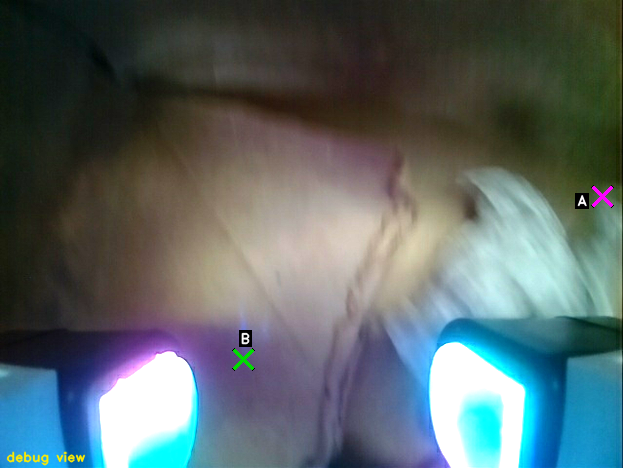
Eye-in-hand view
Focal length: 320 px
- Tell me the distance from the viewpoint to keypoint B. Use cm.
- 10.0 centimetres
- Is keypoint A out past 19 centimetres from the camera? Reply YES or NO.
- NO
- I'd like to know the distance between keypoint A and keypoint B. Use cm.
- 12.8 centimetres
